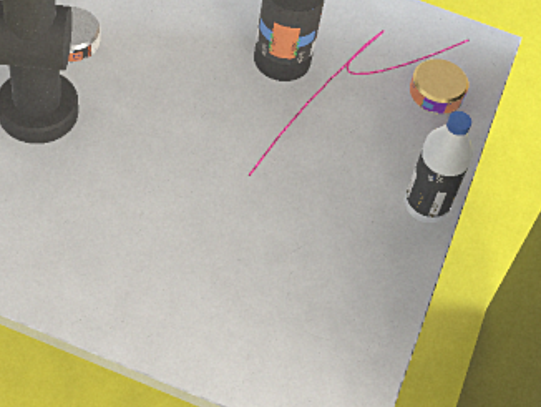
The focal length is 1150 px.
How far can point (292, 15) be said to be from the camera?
5.239 ft

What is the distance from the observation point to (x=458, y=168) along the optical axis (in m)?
1.50

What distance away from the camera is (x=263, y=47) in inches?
66.15

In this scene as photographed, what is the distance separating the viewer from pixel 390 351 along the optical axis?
4.898ft

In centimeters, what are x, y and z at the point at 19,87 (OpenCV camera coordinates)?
(-33.7, -15.6, 154.4)

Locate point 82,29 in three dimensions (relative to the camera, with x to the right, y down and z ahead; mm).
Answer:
(-277, -256, 1685)

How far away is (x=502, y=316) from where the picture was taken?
214.6 centimetres

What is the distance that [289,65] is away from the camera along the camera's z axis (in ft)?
5.54

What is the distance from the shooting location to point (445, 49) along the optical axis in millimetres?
1786

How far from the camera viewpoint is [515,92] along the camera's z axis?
9.311ft

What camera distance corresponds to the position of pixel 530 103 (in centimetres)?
282.3

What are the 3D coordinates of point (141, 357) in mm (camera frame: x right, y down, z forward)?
(-160, 192, 1450)
